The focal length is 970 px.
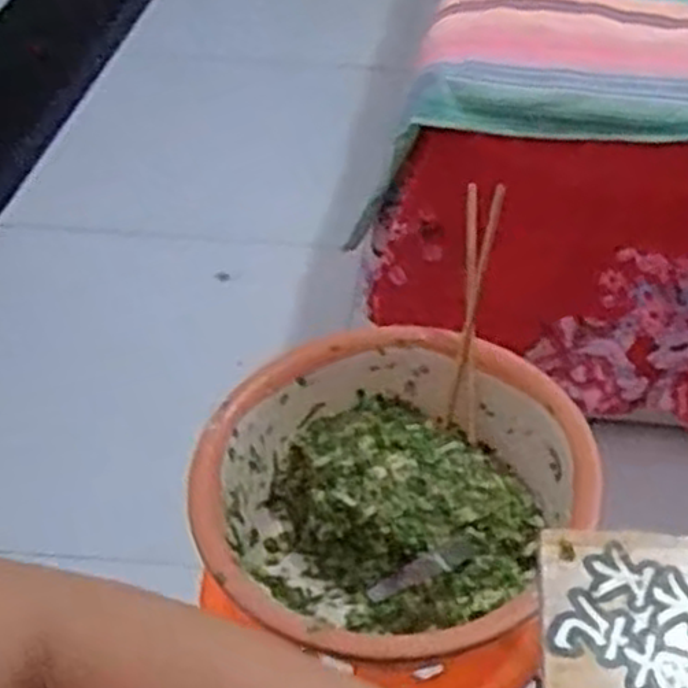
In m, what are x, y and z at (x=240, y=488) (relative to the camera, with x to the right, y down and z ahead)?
(-0.076, 0.109, 0.760)

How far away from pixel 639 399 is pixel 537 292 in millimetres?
206

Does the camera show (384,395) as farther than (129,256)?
No

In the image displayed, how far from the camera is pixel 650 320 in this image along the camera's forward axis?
3.576 ft

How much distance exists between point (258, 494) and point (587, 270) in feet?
1.571

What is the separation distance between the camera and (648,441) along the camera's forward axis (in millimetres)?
1276

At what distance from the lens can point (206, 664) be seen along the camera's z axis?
0.362 m

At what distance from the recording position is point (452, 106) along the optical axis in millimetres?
978

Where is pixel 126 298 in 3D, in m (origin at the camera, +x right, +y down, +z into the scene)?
(-0.329, -0.072, 1.553)

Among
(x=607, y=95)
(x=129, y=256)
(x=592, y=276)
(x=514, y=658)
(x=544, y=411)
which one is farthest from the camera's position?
(x=129, y=256)

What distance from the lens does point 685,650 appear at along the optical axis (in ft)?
1.554

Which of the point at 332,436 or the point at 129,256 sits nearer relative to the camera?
the point at 332,436

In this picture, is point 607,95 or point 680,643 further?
point 607,95

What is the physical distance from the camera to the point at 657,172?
96.8 centimetres

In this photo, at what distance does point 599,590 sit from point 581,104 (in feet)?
1.972

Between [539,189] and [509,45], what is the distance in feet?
0.525

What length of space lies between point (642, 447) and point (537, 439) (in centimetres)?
54.0

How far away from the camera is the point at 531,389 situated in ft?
2.559

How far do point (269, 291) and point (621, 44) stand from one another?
729mm

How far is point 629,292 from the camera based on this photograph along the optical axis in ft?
3.516

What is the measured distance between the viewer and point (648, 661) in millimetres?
469

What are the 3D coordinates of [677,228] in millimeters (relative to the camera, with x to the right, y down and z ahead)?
(359, -125, 1006)

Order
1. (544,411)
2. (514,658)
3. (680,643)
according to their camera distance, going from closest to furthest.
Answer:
1. (680,643)
2. (514,658)
3. (544,411)
